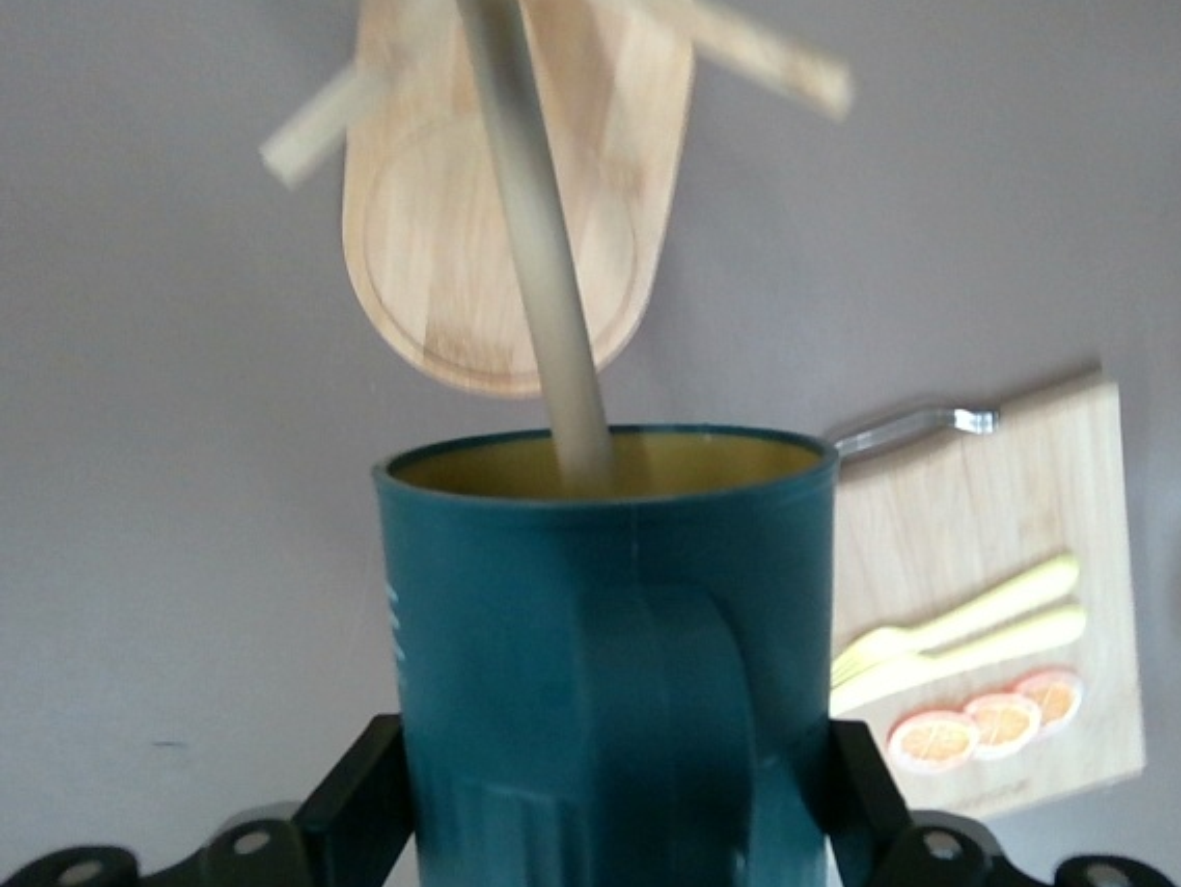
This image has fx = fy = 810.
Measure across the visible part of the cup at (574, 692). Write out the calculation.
Real size ≈ 6.5 cm
Edges: (401, 692), (827, 692)
Size in pixels = 827 - 401 = 426 px
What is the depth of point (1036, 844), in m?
0.641
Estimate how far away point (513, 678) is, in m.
0.104
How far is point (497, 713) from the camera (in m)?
0.107
